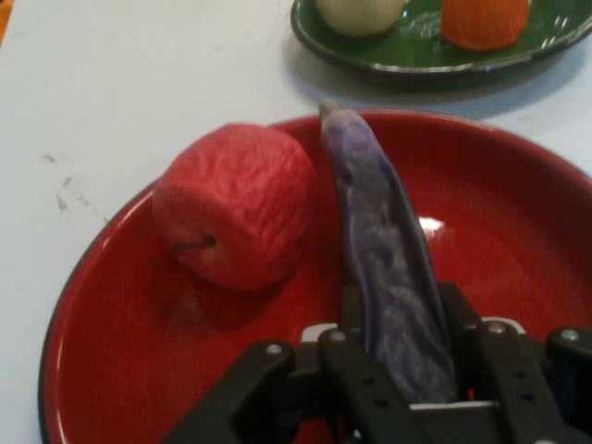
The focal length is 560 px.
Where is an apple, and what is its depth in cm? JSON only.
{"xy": [236, 204], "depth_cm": 22.9}
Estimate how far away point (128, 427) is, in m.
0.218
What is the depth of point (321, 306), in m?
0.257
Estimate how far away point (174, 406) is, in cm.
23.0
